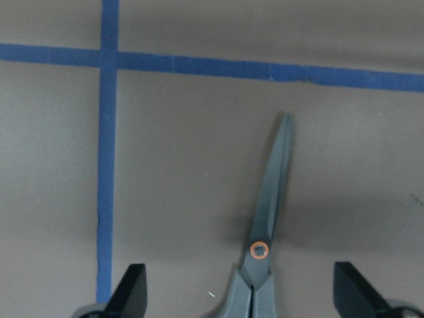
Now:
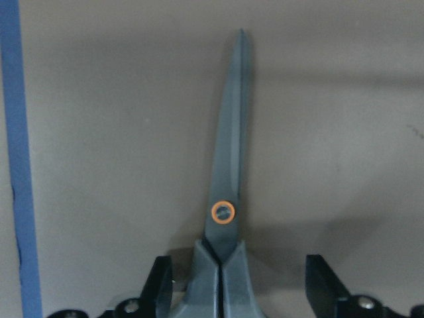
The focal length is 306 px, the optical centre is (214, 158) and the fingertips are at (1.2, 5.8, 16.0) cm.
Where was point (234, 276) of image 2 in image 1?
[263, 299]
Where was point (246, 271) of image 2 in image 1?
[273, 296]
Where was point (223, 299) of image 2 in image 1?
[253, 315]
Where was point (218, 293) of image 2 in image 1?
[249, 310]
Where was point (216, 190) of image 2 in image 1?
[256, 233]
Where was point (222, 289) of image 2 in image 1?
[252, 308]
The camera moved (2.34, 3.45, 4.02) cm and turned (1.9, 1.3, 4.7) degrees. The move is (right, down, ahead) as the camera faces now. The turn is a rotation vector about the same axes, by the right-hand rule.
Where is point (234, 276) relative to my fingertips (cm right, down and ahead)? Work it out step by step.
Same point in image 1: (263, 299)
Lens distortion: small
With the camera's turn undone = (263, 299) rotated by (-1.9, -1.3, -4.7) degrees = (269, 307)
Parallax in x = 269 - 234 = 35 px
Pixels from centre = 269 - 214 = 55 px
Depth = (focal length · move right - pixels from centre · move ahead) / parallax = (306 · 2.34 - 55 · 4.02) / 35 = (716.04 - 221.1) / 35 = 494.94 / 35 = 14.1 cm
Right of the camera = (x - centre x) · depth / focal length = (234 - 214) · 14.1 / 306 = 0.9 cm
Down from the camera = (y - centre y) · depth / focal length = (276 - 158) · 14.1 / 306 = 5.4 cm
From the fingertips = (right, down, depth) - fingertips = (0.9, 5.4, 14.1) - (1.2, 5.8, 16.0) = (-0.3, -0.4, -1.9) cm
Between the fingers? yes
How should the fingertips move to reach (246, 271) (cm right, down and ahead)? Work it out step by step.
Same point in image 1: (273, 296)
Lens distortion: small
With the camera's turn undone = (273, 296) rotated by (-1.9, -1.3, -4.7) degrees = (278, 303)
Parallax in x = 278 - 246 = 32 px
Pixels from centre = 278 - 214 = 64 px
Depth = (focal length · move right - pixels from centre · move ahead) / parallax = (306 · 2.34 - 64 · 4.02) / 32 = (716.04 - 257.28) / 32 = 458.76 / 32 = 14.3 cm
Right of the camera = (x - centre x) · depth / focal length = (246 - 214) · 14.3 / 306 = 1.5 cm
Down from the camera = (y - centre y) · depth / focal length = (271 - 158) · 14.3 / 306 = 5.3 cm
From the fingertips = (right, down, depth) - fingertips = (1.5, 5.3, 14.3) - (1.2, 5.8, 16.0) = (0.3, -0.5, -1.7) cm
Between the fingers? yes
